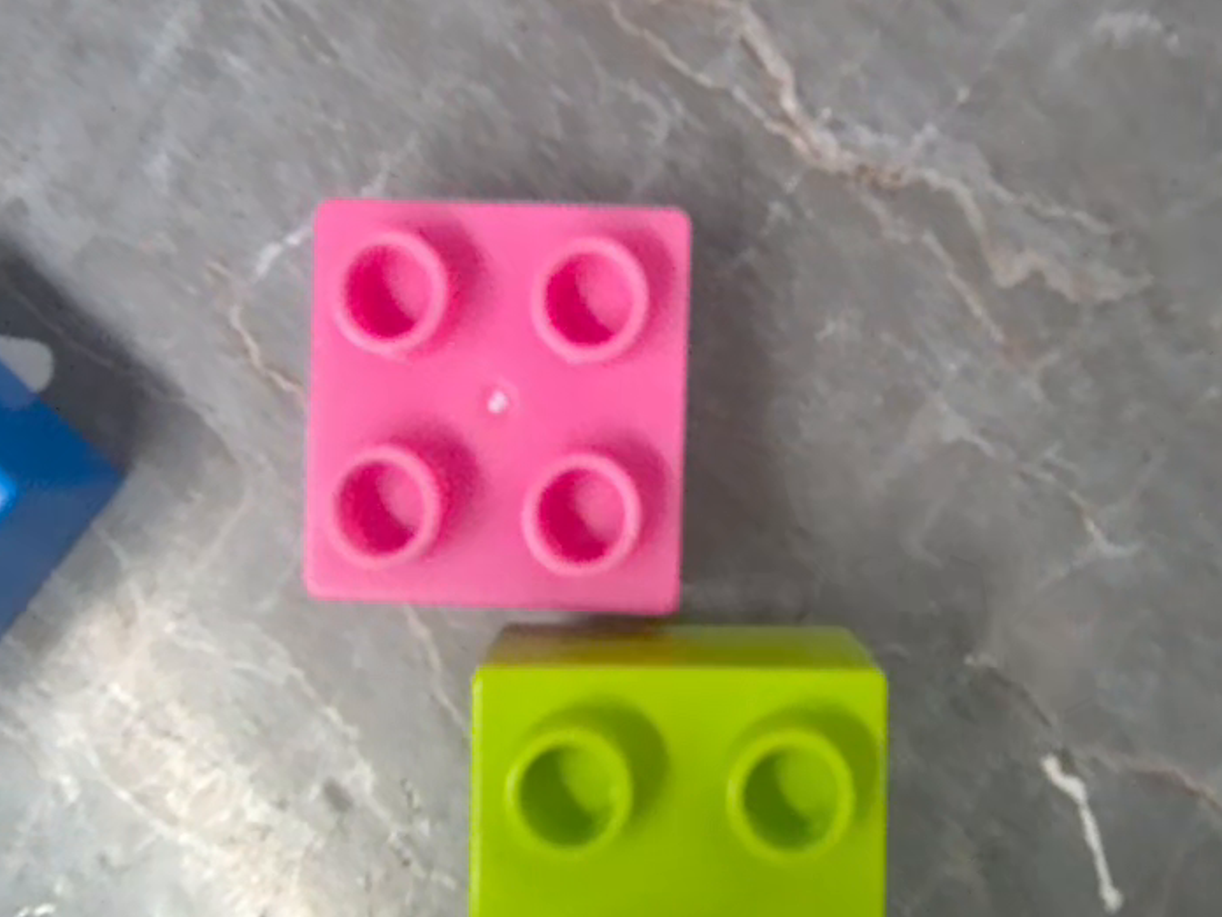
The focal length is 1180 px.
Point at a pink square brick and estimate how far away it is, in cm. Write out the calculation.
Position in the image: (495, 417)
Opposite edges: (309, 400), (685, 413)
Size in the image = √((685 - 309)² + (413 - 400)²) = 376 px
Real size ≈ 3.1 cm
Depth = focal length · real size / size in the image = 1180 · 3.1 / 376 = 9.7 cm
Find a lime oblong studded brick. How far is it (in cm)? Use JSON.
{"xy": [683, 754], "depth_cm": 8.9}
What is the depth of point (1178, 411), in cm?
11.6
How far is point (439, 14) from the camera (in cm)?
11.8
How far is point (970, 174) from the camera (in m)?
0.117
